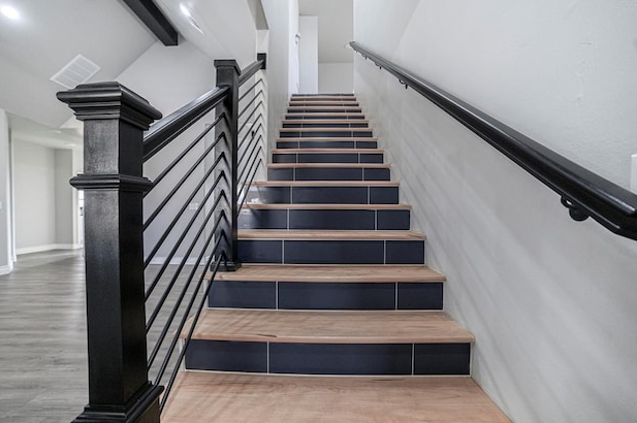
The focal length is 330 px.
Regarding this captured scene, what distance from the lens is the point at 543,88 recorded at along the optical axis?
2.83 ft

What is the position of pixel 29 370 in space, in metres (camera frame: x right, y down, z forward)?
(-1.80, 0.99, 2.08)

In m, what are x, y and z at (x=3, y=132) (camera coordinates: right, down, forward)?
(-4.85, -1.22, 5.14)

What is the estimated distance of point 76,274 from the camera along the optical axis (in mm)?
5096

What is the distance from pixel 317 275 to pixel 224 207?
563 millimetres

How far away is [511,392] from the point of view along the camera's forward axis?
3.29 feet

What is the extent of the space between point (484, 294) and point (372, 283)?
1.60 ft

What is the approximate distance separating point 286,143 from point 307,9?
551 cm

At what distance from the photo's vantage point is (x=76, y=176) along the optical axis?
2.19 ft

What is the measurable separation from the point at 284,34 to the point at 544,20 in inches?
143

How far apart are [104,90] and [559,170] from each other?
92cm

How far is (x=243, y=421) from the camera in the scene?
977mm

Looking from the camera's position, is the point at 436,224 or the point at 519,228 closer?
the point at 519,228

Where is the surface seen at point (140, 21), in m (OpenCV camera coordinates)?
(-2.76, -2.96, 5.18)

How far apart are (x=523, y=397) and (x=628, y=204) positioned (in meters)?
0.69

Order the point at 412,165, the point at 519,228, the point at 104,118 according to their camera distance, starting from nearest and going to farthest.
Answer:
the point at 104,118
the point at 519,228
the point at 412,165

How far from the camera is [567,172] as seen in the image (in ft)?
2.12

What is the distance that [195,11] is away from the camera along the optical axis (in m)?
4.19

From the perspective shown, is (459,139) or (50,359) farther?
(50,359)

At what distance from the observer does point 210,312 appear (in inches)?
57.7

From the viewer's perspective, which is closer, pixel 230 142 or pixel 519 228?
pixel 519 228

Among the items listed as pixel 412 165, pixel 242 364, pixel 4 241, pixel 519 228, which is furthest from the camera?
pixel 4 241

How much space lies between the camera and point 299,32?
7.52 metres
